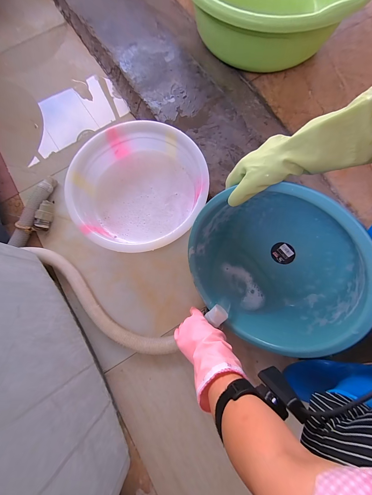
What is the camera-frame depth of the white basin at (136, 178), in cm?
56.0
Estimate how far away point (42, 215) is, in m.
0.616
